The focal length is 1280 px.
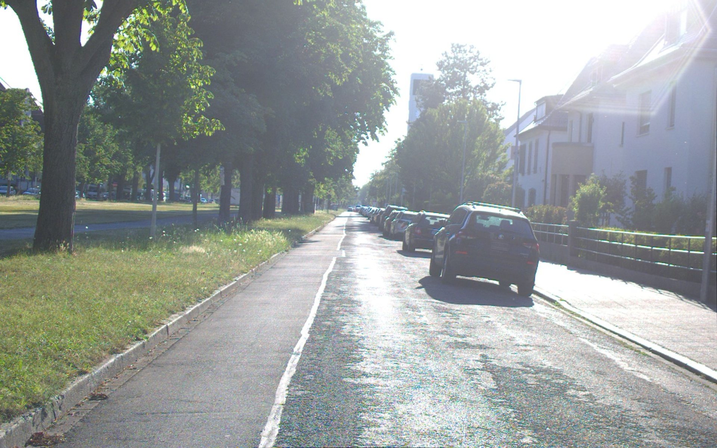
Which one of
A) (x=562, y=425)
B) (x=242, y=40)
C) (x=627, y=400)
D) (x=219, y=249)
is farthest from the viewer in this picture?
(x=242, y=40)

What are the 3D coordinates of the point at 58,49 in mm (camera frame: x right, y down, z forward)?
(-5327, -3031, 22895)

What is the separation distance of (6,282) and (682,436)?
11.1 meters

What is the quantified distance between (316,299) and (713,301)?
7998 millimetres

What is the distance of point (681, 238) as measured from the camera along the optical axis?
35020 mm

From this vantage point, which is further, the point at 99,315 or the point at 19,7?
the point at 19,7

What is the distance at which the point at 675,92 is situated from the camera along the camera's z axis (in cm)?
4784

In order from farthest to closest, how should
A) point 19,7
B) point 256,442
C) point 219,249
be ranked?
point 219,249 > point 19,7 > point 256,442

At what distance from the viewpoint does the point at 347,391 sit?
11.0 m

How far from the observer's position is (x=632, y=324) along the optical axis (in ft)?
67.2

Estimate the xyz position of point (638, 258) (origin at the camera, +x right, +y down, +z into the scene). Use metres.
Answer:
(7.37, 1.01, 33.46)

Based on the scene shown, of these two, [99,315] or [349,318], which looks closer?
[99,315]

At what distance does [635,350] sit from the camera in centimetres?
1707

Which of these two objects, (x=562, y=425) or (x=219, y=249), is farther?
(x=219, y=249)

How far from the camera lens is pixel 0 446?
25.5ft

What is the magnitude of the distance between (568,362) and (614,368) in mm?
484

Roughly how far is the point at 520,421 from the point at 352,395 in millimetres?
1615

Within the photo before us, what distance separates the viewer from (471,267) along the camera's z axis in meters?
24.8

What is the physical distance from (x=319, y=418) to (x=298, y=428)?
1.40 feet

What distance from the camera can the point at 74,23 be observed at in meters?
23.0

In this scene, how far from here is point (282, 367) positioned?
487 inches

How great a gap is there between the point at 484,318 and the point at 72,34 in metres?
9.32

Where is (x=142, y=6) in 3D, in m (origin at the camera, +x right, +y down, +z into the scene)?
(-3.78, -3.73, 22.59)
